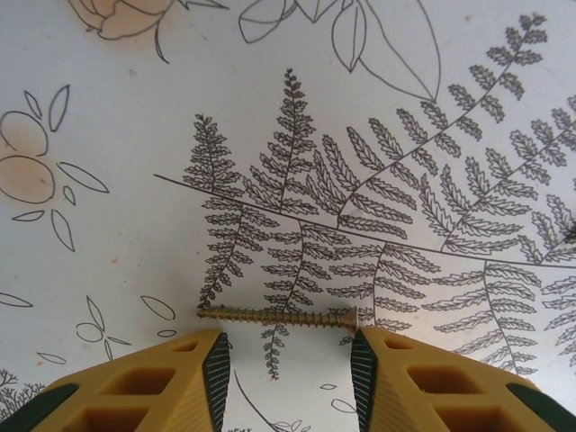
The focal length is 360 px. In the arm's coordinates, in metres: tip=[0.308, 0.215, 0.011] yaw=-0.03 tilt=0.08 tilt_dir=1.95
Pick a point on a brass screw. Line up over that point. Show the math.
Brass screw: at (265, 315)
Going straight down, the gripper lands at: (291, 344)
Gap right in the picture ≈ -0.006 m
Gap up in the picture ≈ 0.010 m
Picture right, in the arm's axes = (cos(yaw), sin(yaw)) = (cos(-0.03), sin(-0.03)) = (1.000, -0.030)
Picture up, in the arm's axes = (-sin(yaw), cos(yaw)) = (0.030, 1.000)
Move = gap right × picture right + gap up × picture up = -0.006 × (1.000, -0.030) + 0.010 × (0.030, 1.000) = (-0.006, 0.010) m
New position = tip + move = (0.308, 0.215) + (-0.006, 0.010) = (0.302, 0.225) m
Length of the move = √((-0.006)² + 0.010²) = 0.012 m
Lined up already (within 0.02 m)? 0.012 < 0.02, so yes
